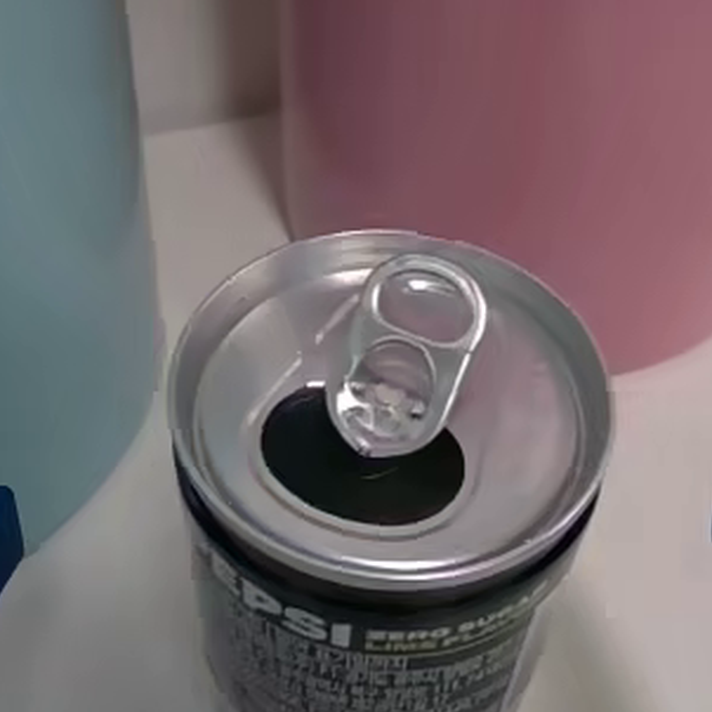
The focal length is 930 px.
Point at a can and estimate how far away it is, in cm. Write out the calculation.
Position in the image: (378, 489)
Endpoints: (196, 579), (587, 518)
Size in pixels = sqrt((587 - 196)^2 + (579 - 518)^2) = 396 px
Physical size ≈ 4.7 cm
Distance = focal length * physical size / size in pixels = 930 * 4.7 / 396 = 11.0 cm
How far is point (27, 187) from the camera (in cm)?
15.4
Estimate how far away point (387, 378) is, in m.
0.110
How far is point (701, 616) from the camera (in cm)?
19.4
